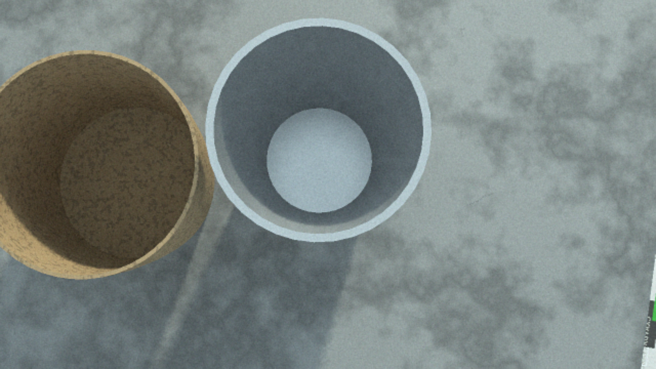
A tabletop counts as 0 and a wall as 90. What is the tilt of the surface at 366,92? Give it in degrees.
roughly 83°
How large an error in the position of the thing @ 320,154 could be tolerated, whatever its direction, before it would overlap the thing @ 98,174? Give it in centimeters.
roughly 0.8 cm
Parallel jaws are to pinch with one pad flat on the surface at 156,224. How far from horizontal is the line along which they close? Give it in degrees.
roughly 90°
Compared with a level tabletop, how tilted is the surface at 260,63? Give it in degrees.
roughly 83°
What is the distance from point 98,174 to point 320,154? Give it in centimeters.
roughly 11.1 cm
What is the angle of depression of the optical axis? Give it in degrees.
roughly 85°
